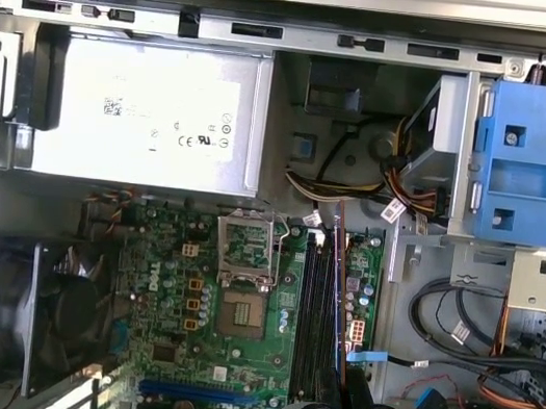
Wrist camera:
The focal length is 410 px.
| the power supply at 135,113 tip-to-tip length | 0.106 m |
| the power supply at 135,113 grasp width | 0.075 m |
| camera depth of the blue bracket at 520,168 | 0.214 m |
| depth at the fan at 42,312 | 0.243 m |
